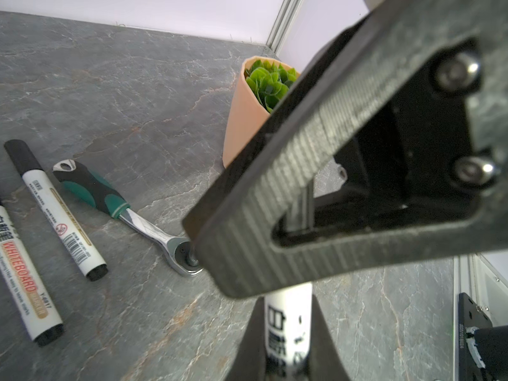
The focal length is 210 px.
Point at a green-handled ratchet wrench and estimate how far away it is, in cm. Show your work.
Location: (78, 179)
Opposite edges: (58, 162), (201, 270)
Apparent size = sqrt((201 - 58)^2 + (270 - 162)^2) = 179 px
True size ≈ 15.5 cm
Depth = focal length * true size / apparent size = 210 * 15.5 / 179 = 18.2 cm
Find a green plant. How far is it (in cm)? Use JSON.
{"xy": [269, 80], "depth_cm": 22.6}
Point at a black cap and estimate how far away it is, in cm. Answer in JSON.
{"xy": [28, 159], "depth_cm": 18.3}
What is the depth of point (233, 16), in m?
0.527
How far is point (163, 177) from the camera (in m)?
0.247
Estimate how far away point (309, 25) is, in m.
0.613
